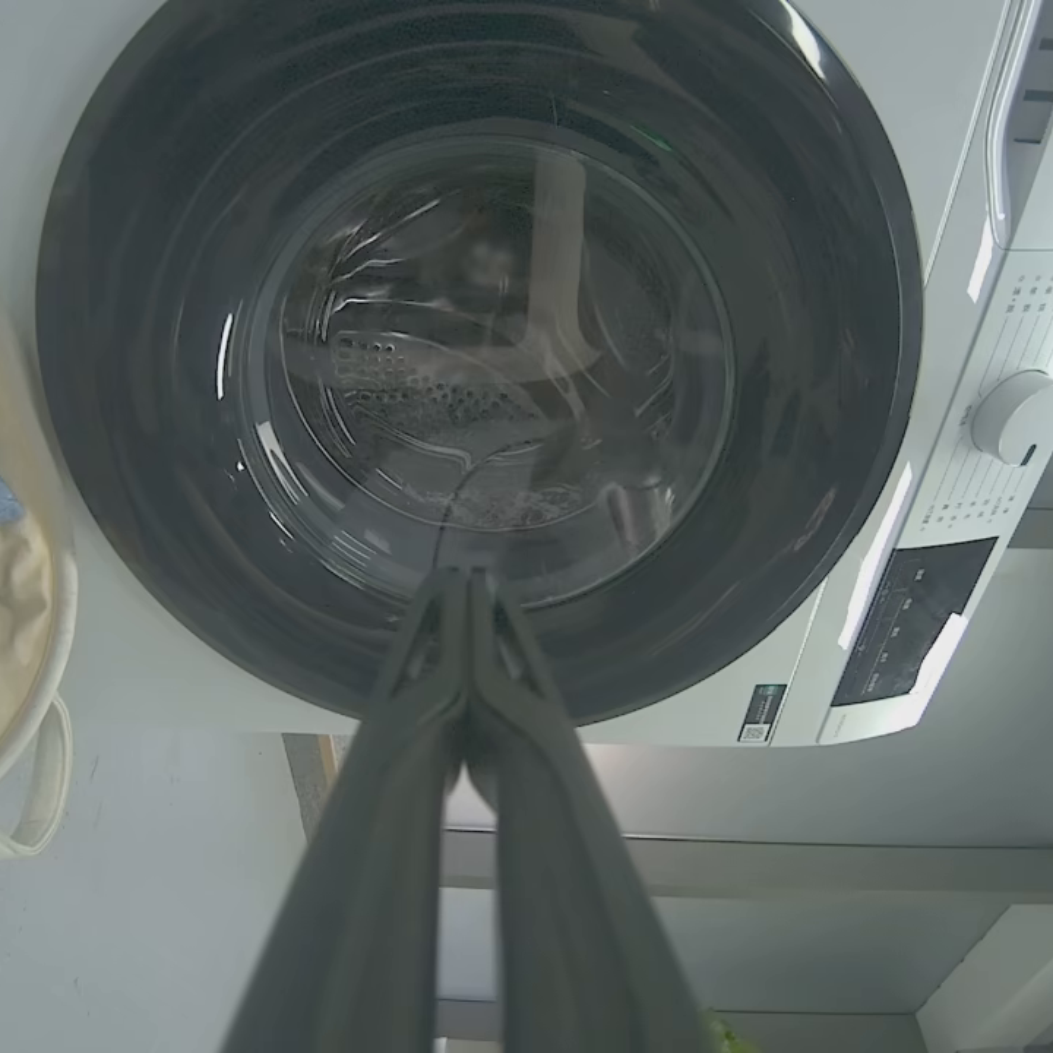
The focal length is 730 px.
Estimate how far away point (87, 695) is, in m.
0.600
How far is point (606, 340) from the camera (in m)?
0.444
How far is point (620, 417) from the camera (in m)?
0.464
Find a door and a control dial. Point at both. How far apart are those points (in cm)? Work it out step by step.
Door: at (486, 351), depth ≈ 46.4 cm
Control dial: at (1021, 417), depth ≈ 41.3 cm
Difference in the image plane ≈ 31.4 cm
Depth difference = 46.4 - 41.3 = 5.1 cm
Total distance = sqrt(difference in the image plane^2 + depth difference^2) = sqrt(31.4^2 + 5.1^2) = 31.8 cm
